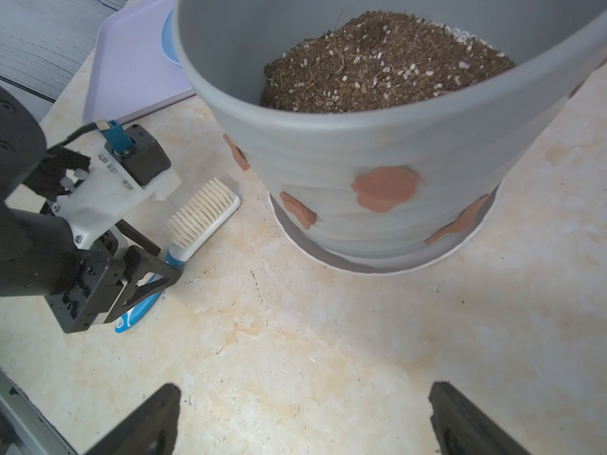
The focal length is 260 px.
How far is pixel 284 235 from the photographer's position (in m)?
0.264

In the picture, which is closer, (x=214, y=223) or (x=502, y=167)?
(x=502, y=167)

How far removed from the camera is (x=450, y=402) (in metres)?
0.079

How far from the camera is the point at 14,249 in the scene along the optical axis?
16.2 cm

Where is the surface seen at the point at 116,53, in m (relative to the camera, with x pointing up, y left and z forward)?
(0.292, 0.338, 0.475)

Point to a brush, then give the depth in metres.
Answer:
(203,212), 0.289 metres

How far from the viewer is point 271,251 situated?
0.262 m

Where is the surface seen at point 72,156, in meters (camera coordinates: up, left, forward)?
(0.048, 0.169, 0.189)

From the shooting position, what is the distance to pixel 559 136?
0.745 ft

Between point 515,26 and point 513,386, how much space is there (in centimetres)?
21.9

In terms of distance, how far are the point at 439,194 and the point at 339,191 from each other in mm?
44

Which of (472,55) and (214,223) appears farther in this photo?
(214,223)

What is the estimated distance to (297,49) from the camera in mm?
213

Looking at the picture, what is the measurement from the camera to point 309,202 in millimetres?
125

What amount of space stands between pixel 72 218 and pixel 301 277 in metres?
0.188

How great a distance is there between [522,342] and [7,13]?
2.674 feet

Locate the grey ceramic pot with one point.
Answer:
(337, 157)

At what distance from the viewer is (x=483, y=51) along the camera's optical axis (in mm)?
170
